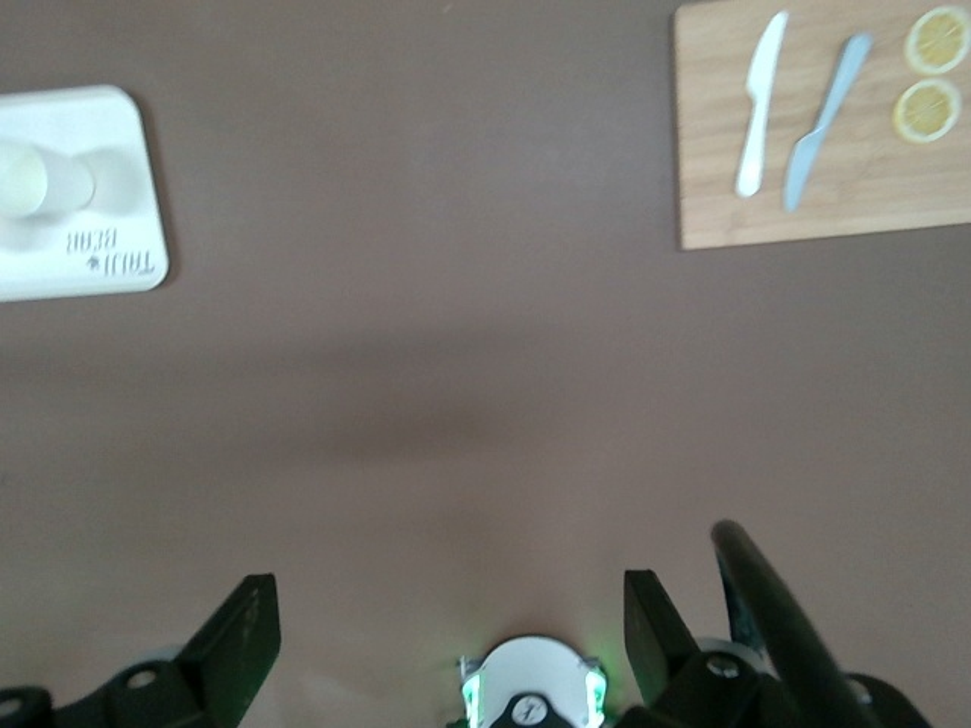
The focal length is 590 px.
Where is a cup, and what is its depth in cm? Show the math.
Pixel: (34, 182)
Endpoints: (47, 150), (47, 214)
Span in pixels = 214 − 150 = 64 px
Actual span ≈ 6.9 cm
Depth = focal length × actual span / span in pixels = 590 × 6.9 / 64 = 63.6 cm
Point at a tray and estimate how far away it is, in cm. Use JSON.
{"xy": [129, 182], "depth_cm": 66.4}
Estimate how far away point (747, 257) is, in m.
0.64
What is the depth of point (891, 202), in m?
0.60
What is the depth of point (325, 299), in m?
0.68
